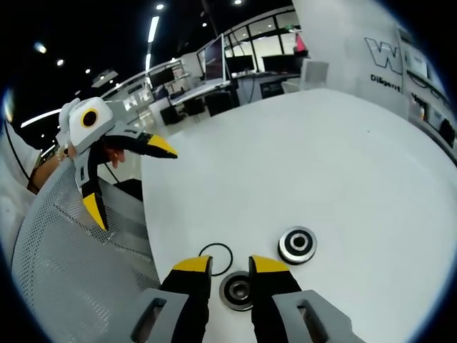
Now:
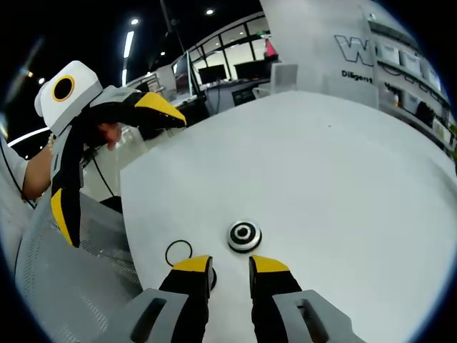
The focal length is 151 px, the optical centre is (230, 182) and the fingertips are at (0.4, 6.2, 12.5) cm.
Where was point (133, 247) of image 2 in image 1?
[154, 243]
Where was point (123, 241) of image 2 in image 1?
[143, 232]
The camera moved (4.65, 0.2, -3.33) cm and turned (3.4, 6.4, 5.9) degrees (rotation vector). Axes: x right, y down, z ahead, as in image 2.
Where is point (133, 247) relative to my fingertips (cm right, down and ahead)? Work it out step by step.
Same point in image 1: (154, 243)
Lens distortion: too large to triangulate
Depth by eye ≈ 20.4 cm
Right of the camera ≈ -16.7 cm
Down from the camera ≈ 11.1 cm
From the fingertips = (right, down, depth) - fingertips = (-16.7, 11.1, 20.4) - (0.4, 6.2, 12.5) = (-17.1, 4.9, 7.9) cm
Would the fingertips close on that exact spot? no
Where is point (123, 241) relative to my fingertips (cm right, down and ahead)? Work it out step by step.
Same point in image 1: (143, 232)
Lens distortion: too large to triangulate
Depth by eye ≈ 24.8 cm
Right of the camera ≈ -22.8 cm
Down from the camera ≈ 12.5 cm
From the fingertips = (right, down, depth) - fingertips = (-22.8, 12.5, 24.8) - (0.4, 6.2, 12.5) = (-23.2, 6.3, 12.3) cm
Would the fingertips close on that exact spot? no
